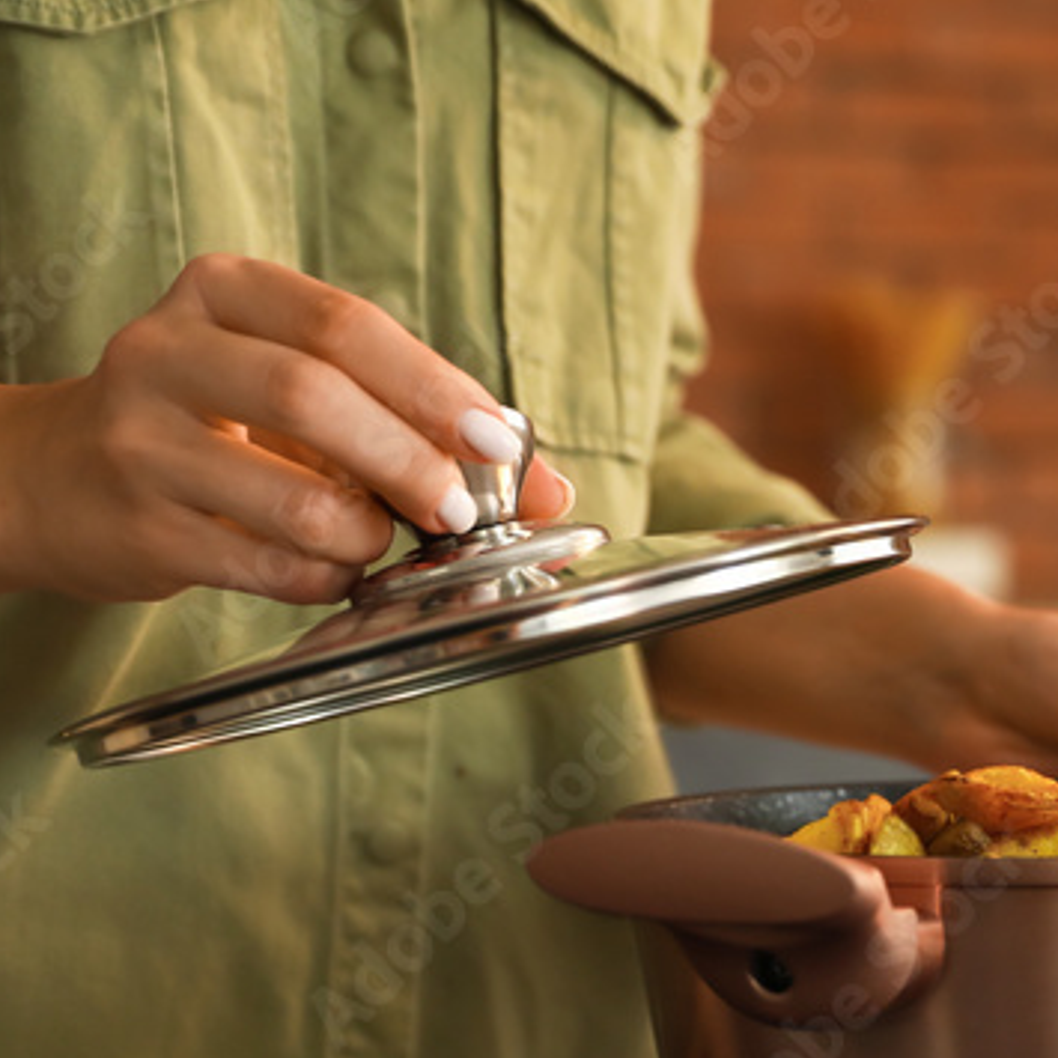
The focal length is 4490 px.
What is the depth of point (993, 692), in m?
1.515
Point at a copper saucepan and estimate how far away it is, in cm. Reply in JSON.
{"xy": [1020, 1041], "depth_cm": 117.6}
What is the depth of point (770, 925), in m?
1.146
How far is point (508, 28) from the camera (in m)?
1.591
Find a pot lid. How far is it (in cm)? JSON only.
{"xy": [490, 618], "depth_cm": 107.7}
